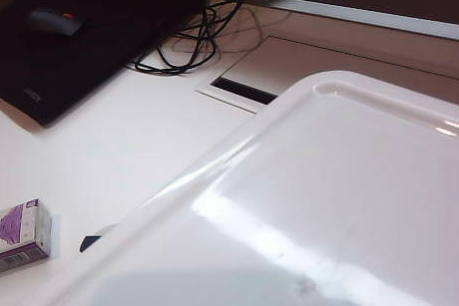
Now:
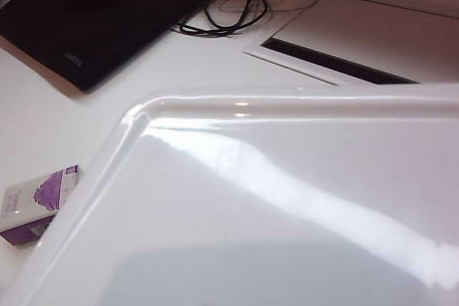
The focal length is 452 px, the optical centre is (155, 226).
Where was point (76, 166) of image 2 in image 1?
[36, 200]
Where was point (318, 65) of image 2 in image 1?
[263, 103]
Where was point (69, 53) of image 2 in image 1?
[28, 89]
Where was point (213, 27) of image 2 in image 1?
[165, 66]
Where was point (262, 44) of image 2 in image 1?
[212, 83]
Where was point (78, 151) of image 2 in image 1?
[38, 187]
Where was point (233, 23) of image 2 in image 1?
[185, 63]
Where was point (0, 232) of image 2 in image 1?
out of view
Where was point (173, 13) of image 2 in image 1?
[129, 51]
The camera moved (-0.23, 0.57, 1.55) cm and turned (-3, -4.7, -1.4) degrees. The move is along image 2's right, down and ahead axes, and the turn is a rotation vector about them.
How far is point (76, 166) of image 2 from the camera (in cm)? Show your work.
Match in image 1: (36, 200)
Lens distortion: small
Corrected for the turn = (36, 200) rotated by (3, 4.7, 1.4) degrees = (75, 174)
Disparity in y = 174 - 166 = 8 px, too small to triangulate
Depth by eye ≈ 39.9 cm
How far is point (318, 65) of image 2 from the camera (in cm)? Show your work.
Match in image 1: (263, 103)
Lens distortion: small
Corrected for the turn = (263, 103) rotated by (3, 4.7, 1.4) degrees = (309, 77)
Disparity in y = 77 - 65 = 12 px
Pixels from centre = 77 - 226 = -149 px
Depth = (focal length × move down - pixels from centre × move ahead) / disparity = (452 × 0.57 - (-149) × 1.55) / 12 = (257.64 - (-230.95)) / 12 = 488.59 / 12 = 40.7 cm
